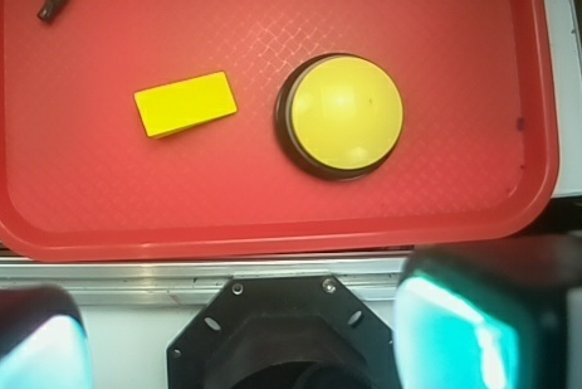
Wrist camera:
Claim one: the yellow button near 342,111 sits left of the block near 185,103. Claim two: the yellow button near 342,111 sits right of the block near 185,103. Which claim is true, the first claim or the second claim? The second claim
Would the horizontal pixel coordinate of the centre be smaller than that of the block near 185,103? No
